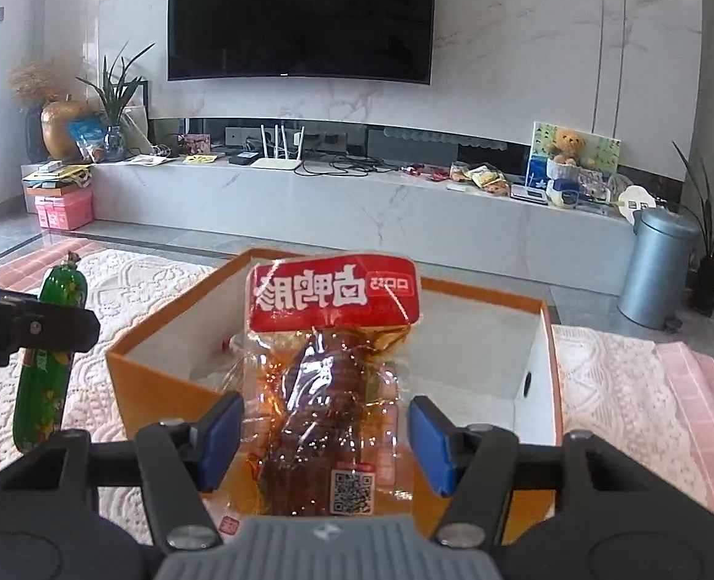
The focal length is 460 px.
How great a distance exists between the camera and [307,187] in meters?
1.760

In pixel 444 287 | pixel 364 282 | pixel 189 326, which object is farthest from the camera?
pixel 444 287

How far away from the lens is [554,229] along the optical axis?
1.591 meters

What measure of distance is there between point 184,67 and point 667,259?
2101 mm

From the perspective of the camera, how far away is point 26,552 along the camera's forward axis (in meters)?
0.043

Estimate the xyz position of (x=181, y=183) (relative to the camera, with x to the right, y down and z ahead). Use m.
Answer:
(-0.759, -0.467, 1.870)

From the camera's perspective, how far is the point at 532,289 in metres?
1.626

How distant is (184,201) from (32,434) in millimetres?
1925

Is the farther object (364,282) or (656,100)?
(656,100)

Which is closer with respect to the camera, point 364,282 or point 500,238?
point 364,282

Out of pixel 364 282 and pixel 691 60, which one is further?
pixel 691 60

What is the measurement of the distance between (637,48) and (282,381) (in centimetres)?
199.8

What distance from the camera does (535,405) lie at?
0.330 meters

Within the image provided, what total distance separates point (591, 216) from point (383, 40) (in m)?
1.022

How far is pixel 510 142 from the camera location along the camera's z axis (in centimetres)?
174.5

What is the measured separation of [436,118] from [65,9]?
215.5cm

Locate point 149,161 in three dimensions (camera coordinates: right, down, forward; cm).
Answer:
(-95.8, -60.3, 192.9)

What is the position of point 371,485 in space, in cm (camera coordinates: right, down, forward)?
(0.4, 5.5, 12.2)

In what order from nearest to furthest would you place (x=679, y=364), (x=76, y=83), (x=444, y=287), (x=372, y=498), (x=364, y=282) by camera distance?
(x=372, y=498), (x=364, y=282), (x=444, y=287), (x=679, y=364), (x=76, y=83)

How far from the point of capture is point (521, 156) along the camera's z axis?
177.1 cm

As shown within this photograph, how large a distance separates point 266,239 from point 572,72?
56.97 inches

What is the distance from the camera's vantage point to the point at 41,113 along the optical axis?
190.3 centimetres

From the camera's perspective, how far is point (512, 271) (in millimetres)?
1703
